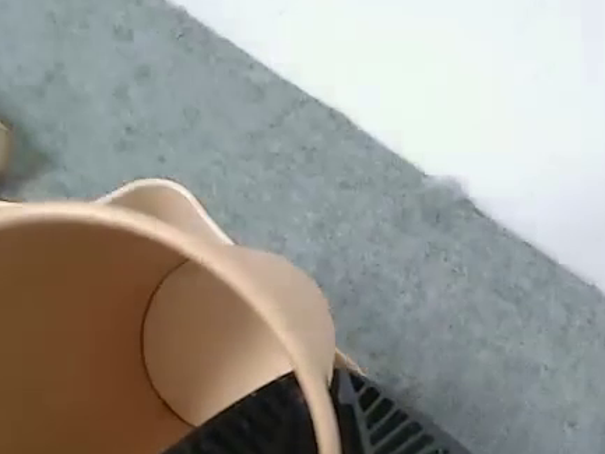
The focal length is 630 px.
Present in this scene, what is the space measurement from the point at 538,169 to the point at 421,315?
0.121 meters

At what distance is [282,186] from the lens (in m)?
0.457

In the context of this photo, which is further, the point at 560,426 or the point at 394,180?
the point at 394,180

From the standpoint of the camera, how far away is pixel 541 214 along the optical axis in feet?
1.394

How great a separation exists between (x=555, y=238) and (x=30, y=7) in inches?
17.77

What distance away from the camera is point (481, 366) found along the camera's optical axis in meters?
0.387

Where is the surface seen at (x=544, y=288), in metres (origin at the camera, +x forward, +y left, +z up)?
(0.421, -0.165, -0.042)

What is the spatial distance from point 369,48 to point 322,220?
4.76 inches

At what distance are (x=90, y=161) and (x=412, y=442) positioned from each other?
404mm

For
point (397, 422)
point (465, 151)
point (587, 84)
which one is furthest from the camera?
point (465, 151)

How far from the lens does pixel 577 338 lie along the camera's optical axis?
401 millimetres

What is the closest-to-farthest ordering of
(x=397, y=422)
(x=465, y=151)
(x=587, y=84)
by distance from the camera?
(x=397, y=422) < (x=587, y=84) < (x=465, y=151)

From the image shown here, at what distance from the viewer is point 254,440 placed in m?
0.105

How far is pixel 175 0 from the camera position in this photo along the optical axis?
55.3 centimetres

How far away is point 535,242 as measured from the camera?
44.7 centimetres

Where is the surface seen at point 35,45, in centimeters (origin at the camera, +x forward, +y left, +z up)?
(52.1, 20.6, 14.1)

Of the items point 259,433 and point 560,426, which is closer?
point 259,433

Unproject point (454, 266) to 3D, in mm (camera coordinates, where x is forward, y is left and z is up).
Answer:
(427, -104, -27)

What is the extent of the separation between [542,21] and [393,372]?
8.56 inches

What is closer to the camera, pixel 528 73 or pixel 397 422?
pixel 397 422

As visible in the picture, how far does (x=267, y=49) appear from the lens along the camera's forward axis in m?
0.511

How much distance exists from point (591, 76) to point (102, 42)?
372 mm

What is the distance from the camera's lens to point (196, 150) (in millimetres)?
471
